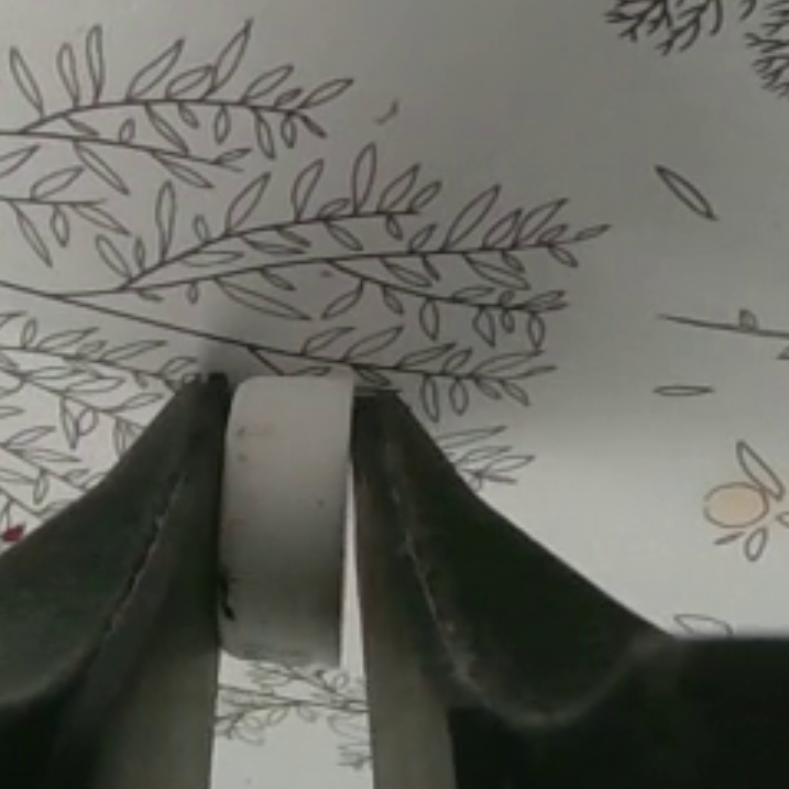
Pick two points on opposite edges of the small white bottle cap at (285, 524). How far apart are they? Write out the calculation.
Real span ~ 3.1 cm
Endpoints: (285, 377), (285, 665)
Span in pixels = 665 - 377 = 288 px
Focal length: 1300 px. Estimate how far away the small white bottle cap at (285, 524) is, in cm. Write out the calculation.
Distance from the camera = focal length * real span / span in pixels = 1300 * 3.1 / 288 = 14.0 cm
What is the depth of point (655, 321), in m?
0.14
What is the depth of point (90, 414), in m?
0.15
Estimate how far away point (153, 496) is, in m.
0.10
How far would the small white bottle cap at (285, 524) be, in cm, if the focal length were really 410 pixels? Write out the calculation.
Distance from the camera = focal length * real span / span in pixels = 410 * 3.1 / 288 = 4.4 cm
